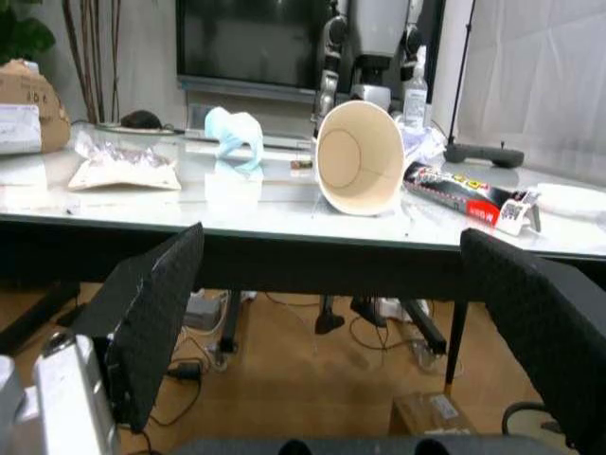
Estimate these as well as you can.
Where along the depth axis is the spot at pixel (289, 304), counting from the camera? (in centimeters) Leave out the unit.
183.9

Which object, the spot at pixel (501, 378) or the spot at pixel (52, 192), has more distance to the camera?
spot at pixel (501, 378)

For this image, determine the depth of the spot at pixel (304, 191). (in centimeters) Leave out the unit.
38.1

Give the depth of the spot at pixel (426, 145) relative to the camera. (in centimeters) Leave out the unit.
57.3

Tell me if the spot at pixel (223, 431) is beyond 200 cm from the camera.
nope

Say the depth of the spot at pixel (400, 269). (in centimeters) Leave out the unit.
27.2

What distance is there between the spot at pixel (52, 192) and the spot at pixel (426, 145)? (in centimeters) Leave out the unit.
55.7

